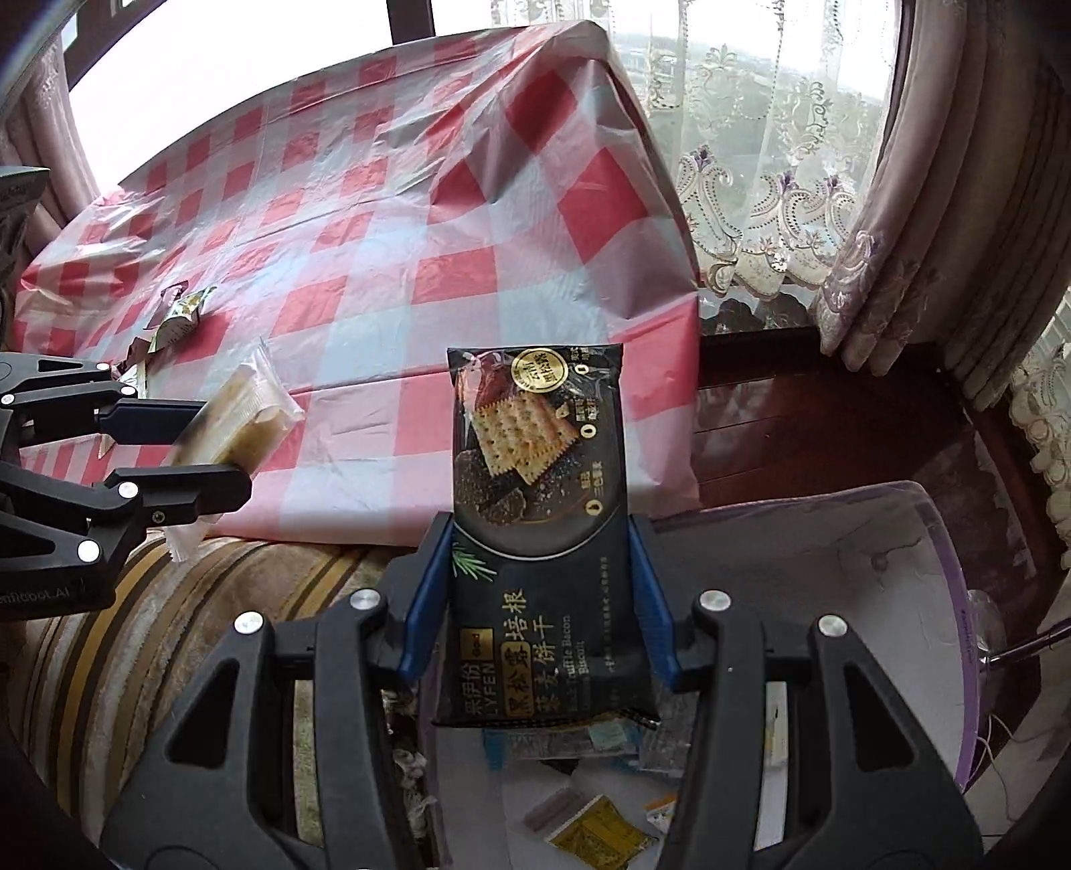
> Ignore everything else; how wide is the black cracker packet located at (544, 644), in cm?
4.8
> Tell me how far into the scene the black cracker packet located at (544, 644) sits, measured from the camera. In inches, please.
3.8
